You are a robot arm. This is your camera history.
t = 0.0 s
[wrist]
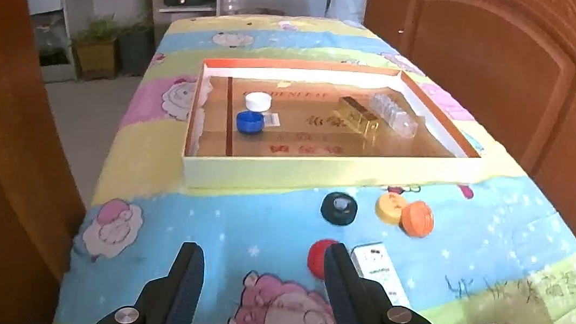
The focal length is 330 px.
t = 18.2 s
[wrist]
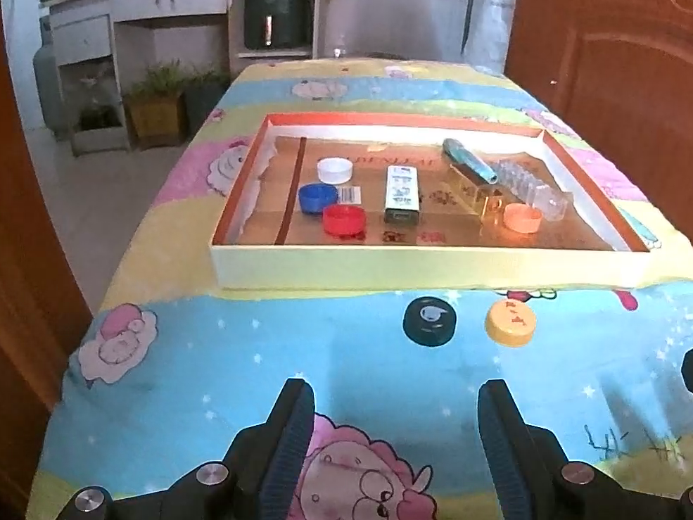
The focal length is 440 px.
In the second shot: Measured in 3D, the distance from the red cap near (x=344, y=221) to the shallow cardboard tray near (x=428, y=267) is 72mm.
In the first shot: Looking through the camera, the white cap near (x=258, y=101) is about 394mm away.
